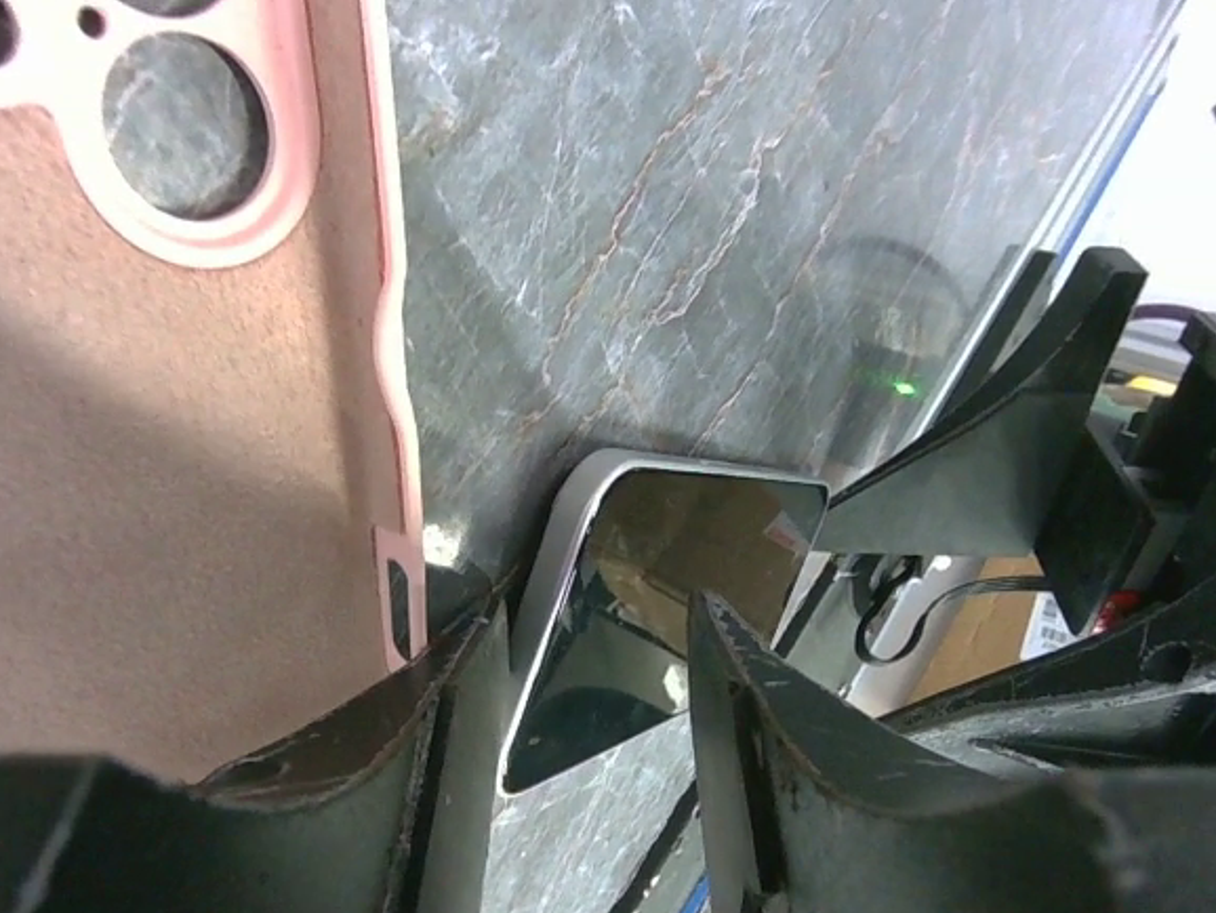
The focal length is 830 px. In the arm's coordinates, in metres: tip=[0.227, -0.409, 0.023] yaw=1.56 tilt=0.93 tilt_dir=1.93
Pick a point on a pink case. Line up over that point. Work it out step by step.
Pink case: at (131, 457)
Spot straight below the gripper: (563, 589)
Error right in the image ≈ -0.061 m
Error up in the image ≈ 0.054 m
Image right, in the arm's axes = (cos(yaw), sin(yaw)) = (cos(1.56), sin(1.56)) = (0.011, 1.000)
Image up, in the arm's axes = (-sin(yaw), cos(yaw)) = (-1.000, 0.011)
Move = error right · image right + error up · image up = -0.061 · (0.011, 1.000) + 0.054 · (-1.000, 0.011) = (-0.055, -0.060) m
Target = tip + move = (0.227, -0.409) + (-0.055, -0.060) = (0.172, -0.469) m
Length of the move = √((-0.055)² + (-0.060)²) = 0.081 m
Lined up before the move (within 0.02 m)? 0.081 ≥ 0.02, so no
